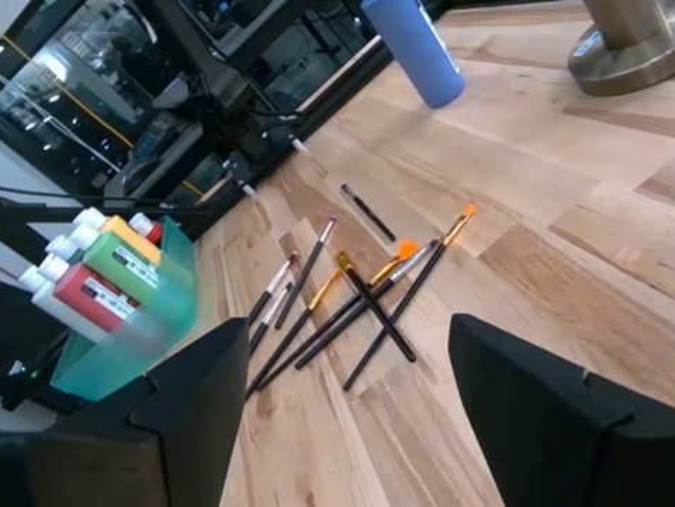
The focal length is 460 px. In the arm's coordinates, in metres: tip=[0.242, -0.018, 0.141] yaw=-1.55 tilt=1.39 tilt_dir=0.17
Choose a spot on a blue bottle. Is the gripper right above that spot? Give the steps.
Blue bottle: at (400, 20)
Going straight down, the gripper lands: below the picture
Error right in the picture ≈ 0.068 m
Error up in the picture ≈ 0.420 m
Picture right, in the arm's axes = (cos(yaw), sin(yaw)) = (cos(-1.55), sin(-1.55)) = (0.021, -1.000)
Picture up, in the arm's axes = (-sin(yaw), cos(yaw)) = (1.000, 0.021)
Move = error right × picture right + error up × picture up = 0.068 × (0.021, -1.000) + 0.420 × (1.000, 0.021) = (0.421, -0.059) m
New position = tip + move = (0.242, -0.018) + (0.421, -0.059) = (0.663, -0.077) m
Distance to move = √(0.421² + (-0.059)²) = 0.425 m
Lined up (within 0.02 m)? 0.425 ≥ 0.02, so no
